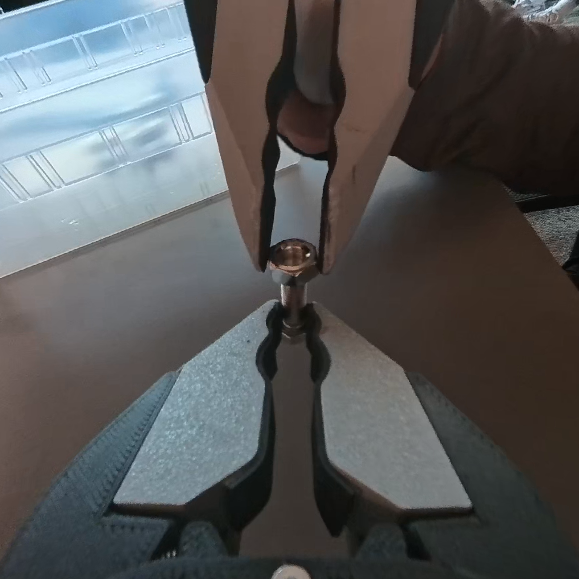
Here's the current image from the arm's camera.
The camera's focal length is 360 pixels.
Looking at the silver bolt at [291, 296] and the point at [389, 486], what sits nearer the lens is the point at [389, 486].
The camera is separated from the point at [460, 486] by 62 millimetres.
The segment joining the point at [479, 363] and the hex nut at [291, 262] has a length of 127 millimetres.
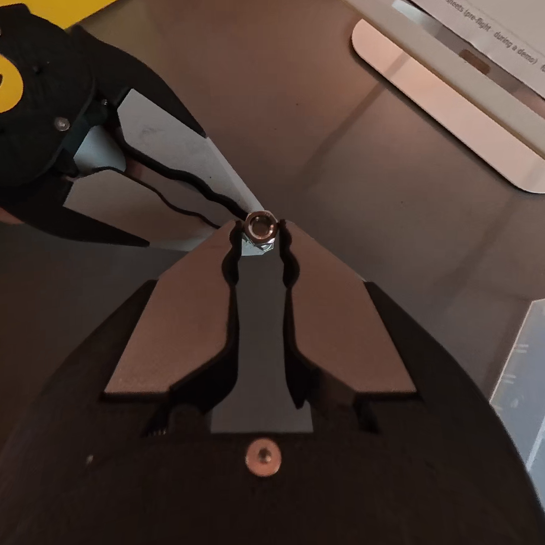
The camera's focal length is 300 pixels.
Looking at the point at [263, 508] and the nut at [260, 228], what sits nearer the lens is the point at [263, 508].
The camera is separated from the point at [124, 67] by 131 millimetres.
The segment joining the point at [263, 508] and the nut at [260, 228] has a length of 117 millimetres.
